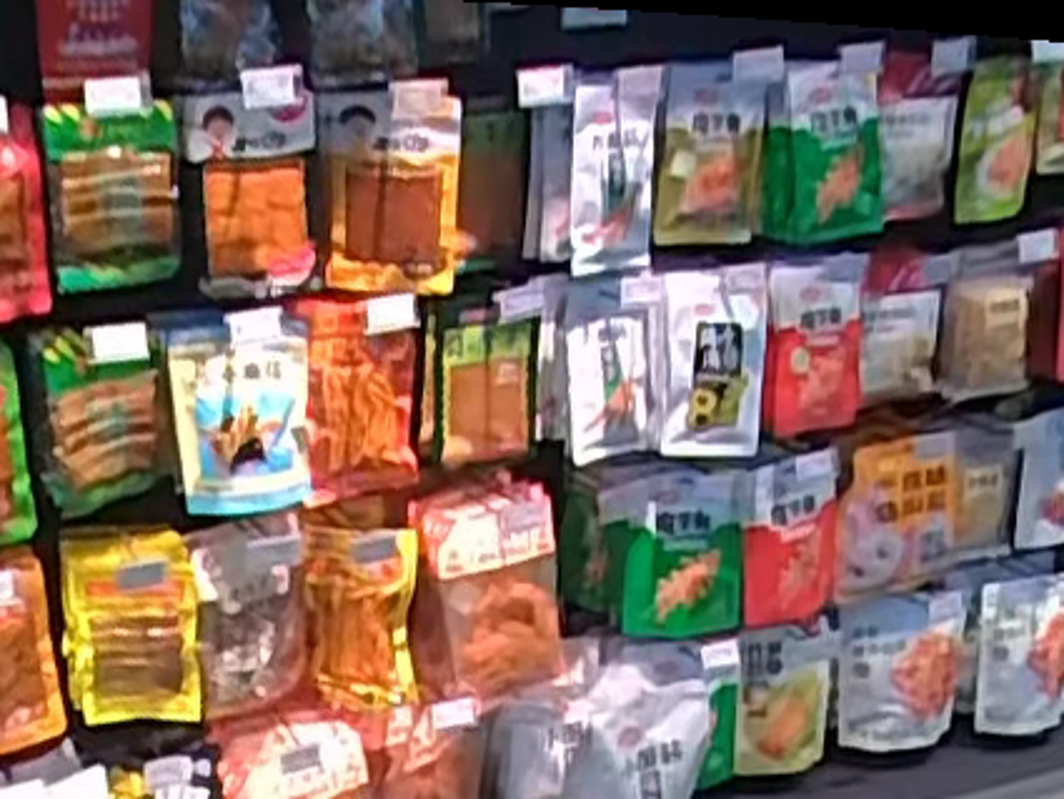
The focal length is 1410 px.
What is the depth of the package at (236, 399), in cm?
196.2
